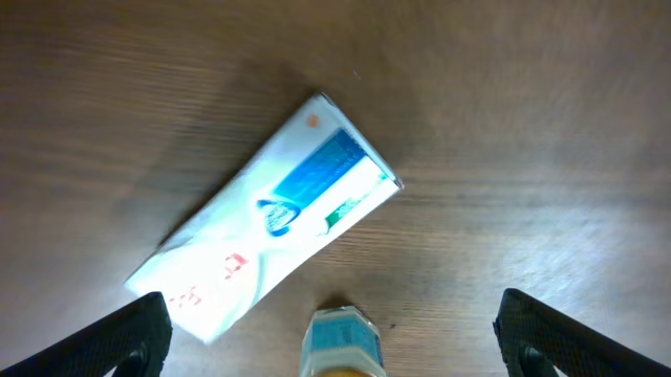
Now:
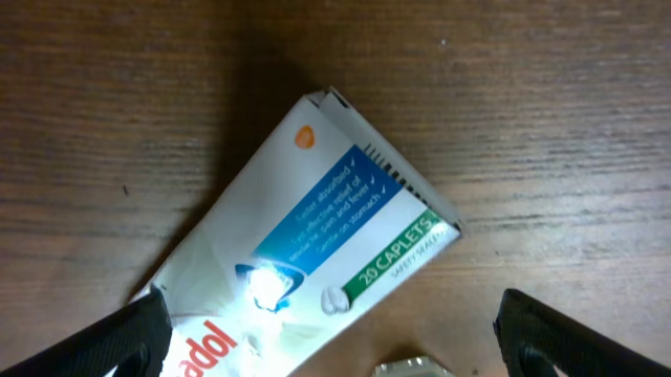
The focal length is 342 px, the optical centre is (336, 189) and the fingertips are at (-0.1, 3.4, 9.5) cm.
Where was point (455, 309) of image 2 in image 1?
[375, 267]
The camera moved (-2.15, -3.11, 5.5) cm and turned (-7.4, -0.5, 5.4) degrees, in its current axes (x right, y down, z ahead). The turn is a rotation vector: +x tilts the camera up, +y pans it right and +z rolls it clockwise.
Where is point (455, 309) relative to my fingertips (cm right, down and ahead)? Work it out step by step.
Same point in image 1: (375, 267)
Lens distortion: small
With the camera's turn undone = (375, 267) rotated by (7.4, 0.5, -5.4) degrees = (382, 218)
Parallax in y = 218 - 309 = -91 px
Pixels from centre = 218 - 189 = 29 px
Depth = (focal length · move down - pixels from centre · move ahead) / parallax = (342 · (-3.11) - 29 · 5.5) / (-91) = (-1063.62 - 159.5) / (-91) = -1223.12 / (-91) = 13.4 cm
Right of the camera = (x - centre x) · depth / focal length = (455 - 336) · 13.4 / 342 = 4.7 cm
Down from the camera = (y - centre y) · depth / focal length = (309 - 189) · 13.4 / 342 = 4.7 cm
From the fingertips = (right, down, depth) - fingertips = (4.7, 4.7, 13.4) - (-0.1, 3.4, 9.5) = (4.8, 1.3, 3.9) cm
Between the fingers? no
